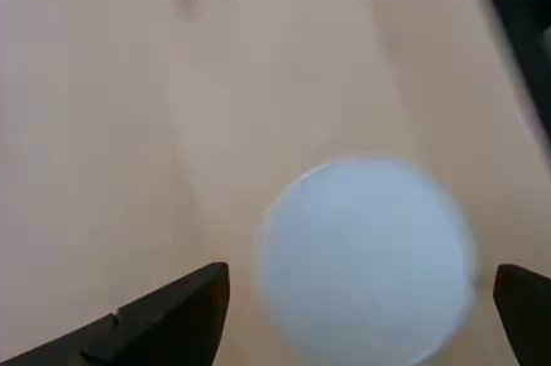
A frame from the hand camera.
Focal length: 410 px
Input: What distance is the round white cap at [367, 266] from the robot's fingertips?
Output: 2.4 cm
